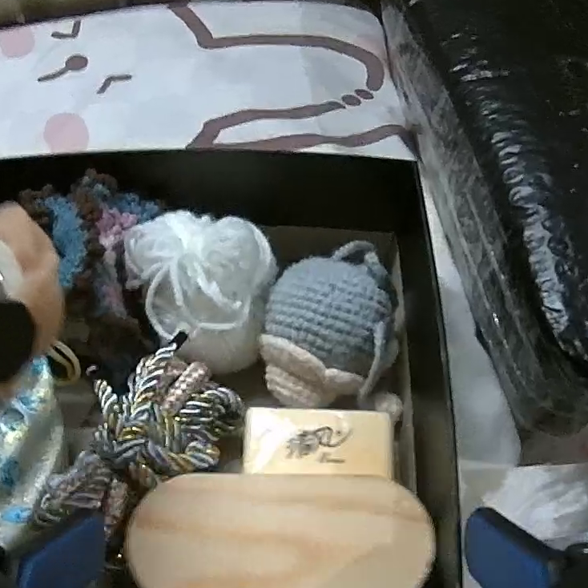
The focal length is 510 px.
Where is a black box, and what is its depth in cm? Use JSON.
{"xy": [315, 200], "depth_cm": 22.5}
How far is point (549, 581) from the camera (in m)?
0.082
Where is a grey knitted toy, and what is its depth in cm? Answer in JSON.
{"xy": [328, 341], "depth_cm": 19.6}
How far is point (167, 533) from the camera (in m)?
0.160
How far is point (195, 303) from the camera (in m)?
0.196
